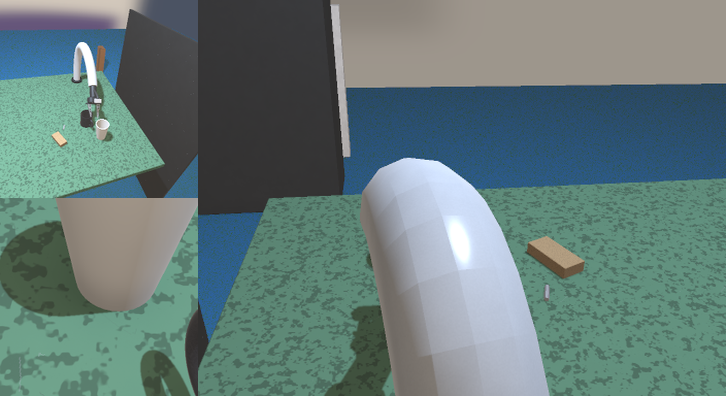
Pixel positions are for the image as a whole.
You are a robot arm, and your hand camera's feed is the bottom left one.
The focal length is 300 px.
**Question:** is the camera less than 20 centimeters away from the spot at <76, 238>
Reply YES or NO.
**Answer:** YES

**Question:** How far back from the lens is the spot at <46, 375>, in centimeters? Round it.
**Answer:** 16

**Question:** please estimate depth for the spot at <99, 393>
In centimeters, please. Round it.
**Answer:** 16

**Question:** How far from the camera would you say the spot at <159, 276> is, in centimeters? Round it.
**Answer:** 16

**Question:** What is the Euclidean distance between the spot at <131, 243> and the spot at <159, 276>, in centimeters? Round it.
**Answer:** 4

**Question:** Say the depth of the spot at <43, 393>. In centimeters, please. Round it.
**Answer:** 16

